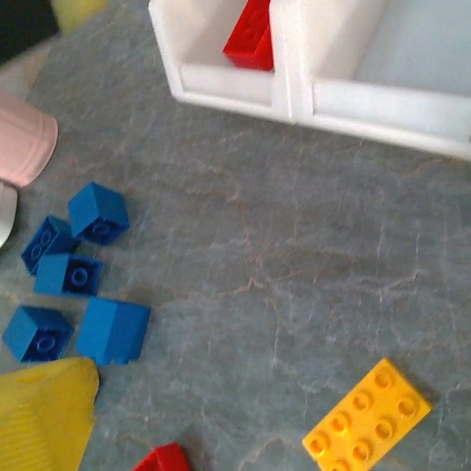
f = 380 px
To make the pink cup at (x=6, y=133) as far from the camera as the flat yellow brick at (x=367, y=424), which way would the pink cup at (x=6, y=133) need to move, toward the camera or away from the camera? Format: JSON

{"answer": "toward the camera"}

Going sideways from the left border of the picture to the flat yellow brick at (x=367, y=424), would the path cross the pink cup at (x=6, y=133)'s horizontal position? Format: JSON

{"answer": "yes"}

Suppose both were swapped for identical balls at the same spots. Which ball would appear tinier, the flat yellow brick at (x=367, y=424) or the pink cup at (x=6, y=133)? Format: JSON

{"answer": "the pink cup"}

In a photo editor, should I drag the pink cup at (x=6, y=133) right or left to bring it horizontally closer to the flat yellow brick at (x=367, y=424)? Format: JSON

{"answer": "right"}

